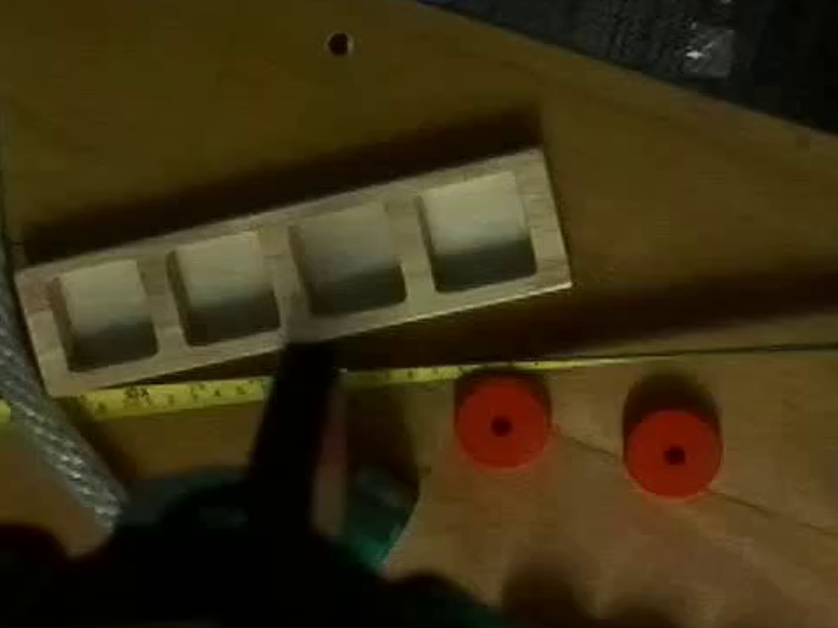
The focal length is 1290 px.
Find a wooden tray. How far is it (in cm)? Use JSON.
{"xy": [547, 221], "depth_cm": 48.4}
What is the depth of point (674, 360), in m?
0.49
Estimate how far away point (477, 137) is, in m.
0.49
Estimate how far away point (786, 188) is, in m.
0.48
